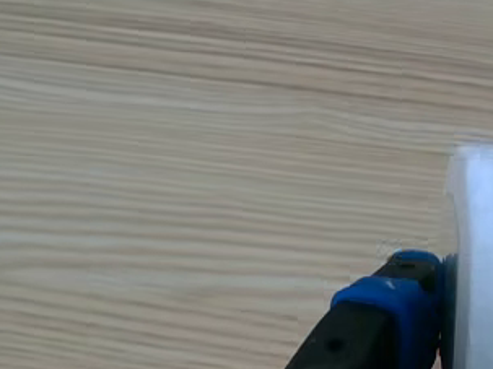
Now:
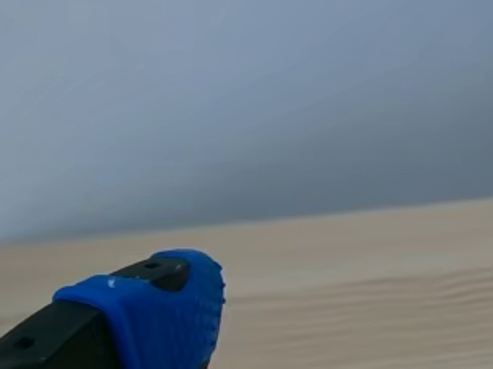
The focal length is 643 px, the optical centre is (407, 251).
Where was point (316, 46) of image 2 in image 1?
out of view
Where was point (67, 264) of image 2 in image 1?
out of view
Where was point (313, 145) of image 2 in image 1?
out of view
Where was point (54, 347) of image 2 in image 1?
on the gripper
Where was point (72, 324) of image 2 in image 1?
on the gripper
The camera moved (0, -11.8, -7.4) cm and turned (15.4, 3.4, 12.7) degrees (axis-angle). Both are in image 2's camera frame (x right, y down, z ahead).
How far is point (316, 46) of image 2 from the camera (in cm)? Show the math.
In image 1: out of view, so can't triangulate
Estimated depth ≈ 59.3 cm
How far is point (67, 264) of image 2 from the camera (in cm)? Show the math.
In image 1: out of view, so can't triangulate
Estimated depth ≈ 43.2 cm
